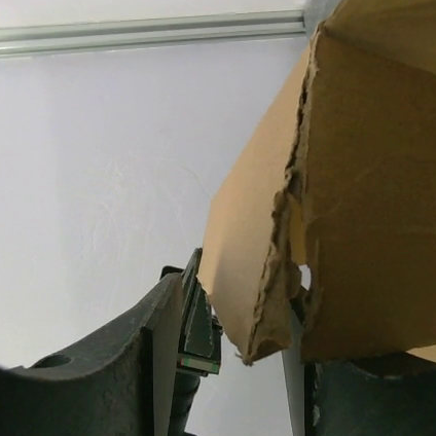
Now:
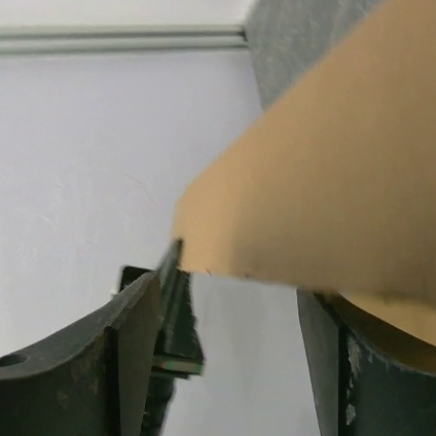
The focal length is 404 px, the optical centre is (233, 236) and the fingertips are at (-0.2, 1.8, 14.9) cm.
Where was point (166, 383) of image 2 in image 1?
[189, 377]
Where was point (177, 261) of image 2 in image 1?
[196, 268]
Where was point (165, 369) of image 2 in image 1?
[185, 366]
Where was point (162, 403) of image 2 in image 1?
[188, 395]
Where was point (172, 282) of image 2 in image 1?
[190, 287]
